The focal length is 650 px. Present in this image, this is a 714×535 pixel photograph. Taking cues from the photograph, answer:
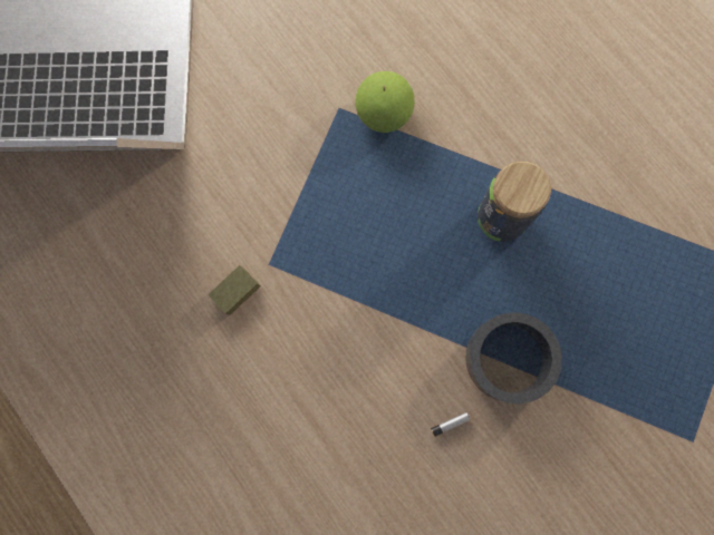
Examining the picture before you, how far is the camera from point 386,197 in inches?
30.55

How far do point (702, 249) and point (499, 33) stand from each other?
0.352 meters

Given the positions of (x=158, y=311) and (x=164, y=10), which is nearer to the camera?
(x=158, y=311)

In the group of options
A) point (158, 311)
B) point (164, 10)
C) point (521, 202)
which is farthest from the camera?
point (164, 10)

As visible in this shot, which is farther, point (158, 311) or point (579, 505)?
point (158, 311)

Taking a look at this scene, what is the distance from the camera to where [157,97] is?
0.801m

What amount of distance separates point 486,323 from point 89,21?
2.038 ft

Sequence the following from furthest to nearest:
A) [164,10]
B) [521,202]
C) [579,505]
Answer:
[164,10]
[579,505]
[521,202]

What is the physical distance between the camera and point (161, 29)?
32.15 inches

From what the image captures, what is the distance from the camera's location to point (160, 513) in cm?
73.3

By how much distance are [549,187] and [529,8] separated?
0.297 m

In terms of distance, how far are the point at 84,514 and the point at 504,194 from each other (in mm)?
586

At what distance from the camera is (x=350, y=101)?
0.799 m

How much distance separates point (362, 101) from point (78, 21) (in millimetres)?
390

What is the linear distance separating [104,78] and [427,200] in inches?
16.99

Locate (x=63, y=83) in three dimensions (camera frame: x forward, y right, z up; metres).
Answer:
(0.813, -0.369, 0.232)

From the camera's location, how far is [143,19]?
820 millimetres

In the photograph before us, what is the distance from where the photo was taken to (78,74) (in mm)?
814

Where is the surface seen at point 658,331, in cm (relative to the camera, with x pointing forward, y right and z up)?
(73.2, 34.1, -7.2)

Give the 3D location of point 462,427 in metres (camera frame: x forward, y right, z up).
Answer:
(0.729, 0.119, -0.180)

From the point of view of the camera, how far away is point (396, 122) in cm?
74.3

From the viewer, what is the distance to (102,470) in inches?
29.32
